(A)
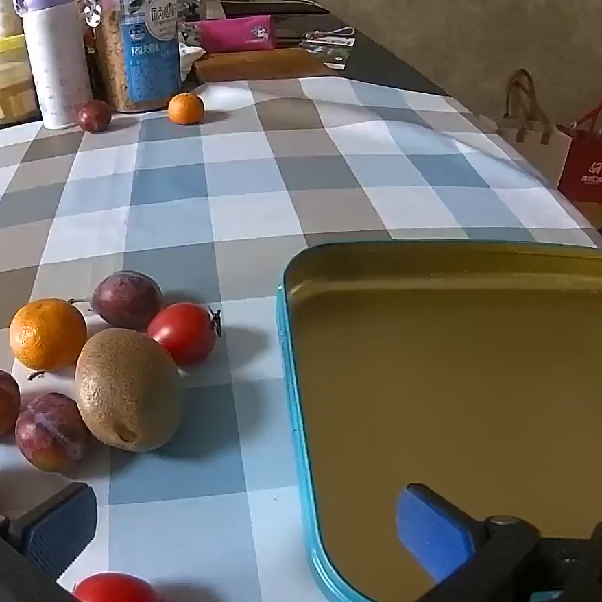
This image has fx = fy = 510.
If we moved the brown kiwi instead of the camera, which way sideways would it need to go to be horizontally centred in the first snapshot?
right
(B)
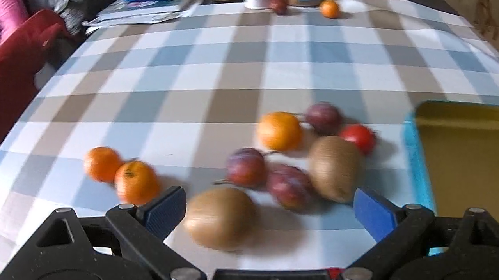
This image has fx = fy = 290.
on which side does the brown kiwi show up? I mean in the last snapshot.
right
